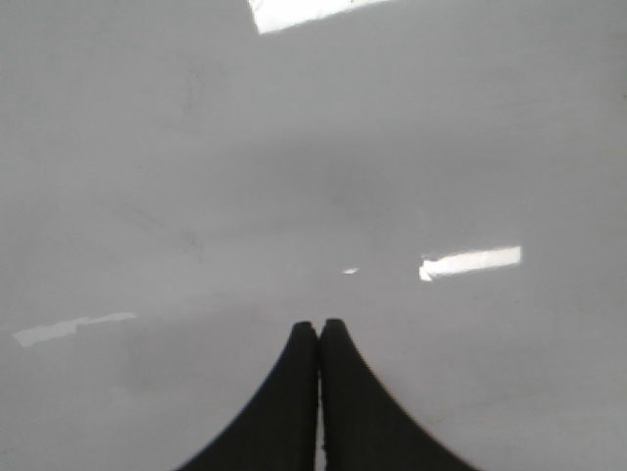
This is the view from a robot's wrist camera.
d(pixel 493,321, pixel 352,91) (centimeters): 10.1
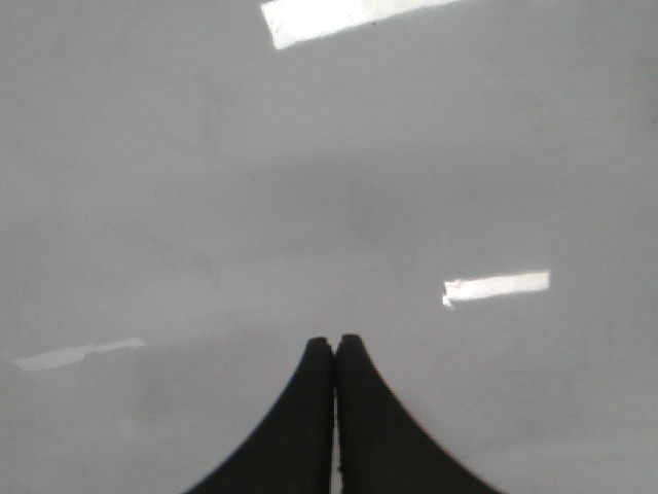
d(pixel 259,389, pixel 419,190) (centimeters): 9.7
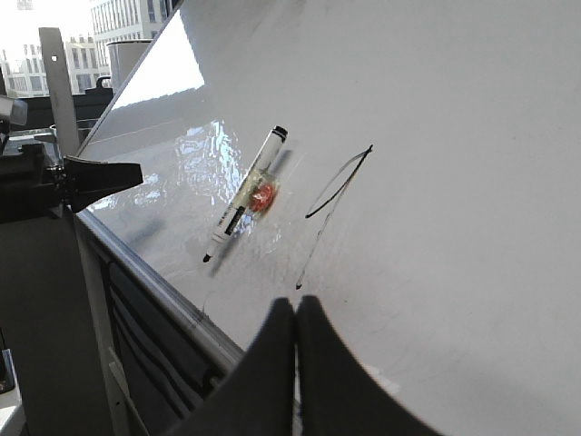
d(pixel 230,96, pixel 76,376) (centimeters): 82.7
